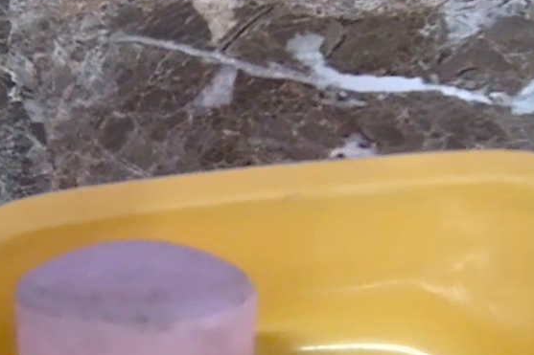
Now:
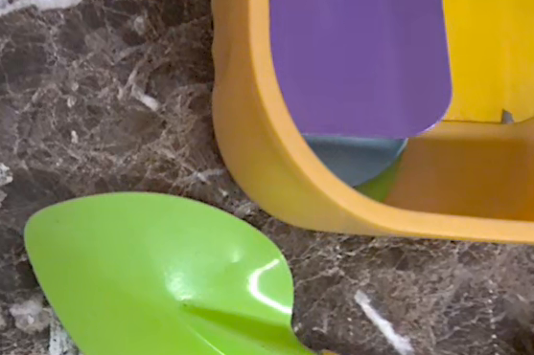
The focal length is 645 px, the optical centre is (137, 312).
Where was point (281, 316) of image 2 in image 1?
out of view
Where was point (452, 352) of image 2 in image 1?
out of view
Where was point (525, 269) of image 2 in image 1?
out of view
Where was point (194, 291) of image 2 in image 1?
out of view
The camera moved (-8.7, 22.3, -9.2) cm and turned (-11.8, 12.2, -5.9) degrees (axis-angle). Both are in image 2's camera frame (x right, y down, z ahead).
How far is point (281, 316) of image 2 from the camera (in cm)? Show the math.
Match in image 1: out of view, so can't triangulate
Depth by eye ~ 23.7 cm
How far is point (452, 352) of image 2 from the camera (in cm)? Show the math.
Match in image 1: out of view, so can't triangulate
Depth by eye ~ 25.8 cm
